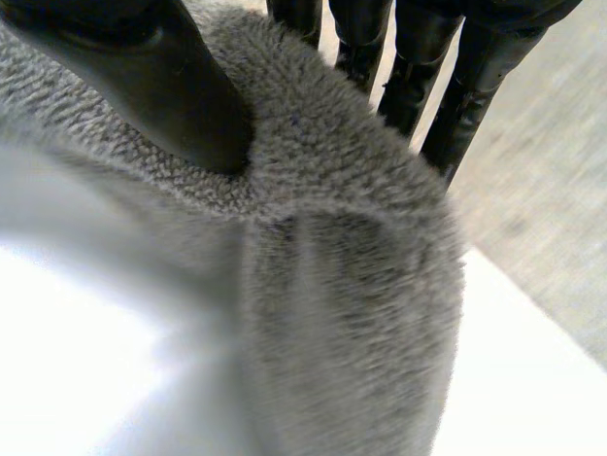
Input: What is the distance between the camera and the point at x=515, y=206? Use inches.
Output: Somewhere near 22.5 in.
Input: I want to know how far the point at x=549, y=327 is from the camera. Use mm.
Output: Maybe 545 mm.
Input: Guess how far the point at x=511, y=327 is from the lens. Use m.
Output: Depth: 0.491 m.
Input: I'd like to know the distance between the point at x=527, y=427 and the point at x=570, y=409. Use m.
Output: Around 0.096 m, point to point.
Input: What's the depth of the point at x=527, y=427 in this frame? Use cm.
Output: Looks like 37.5 cm.
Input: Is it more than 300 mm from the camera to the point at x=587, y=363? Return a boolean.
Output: true
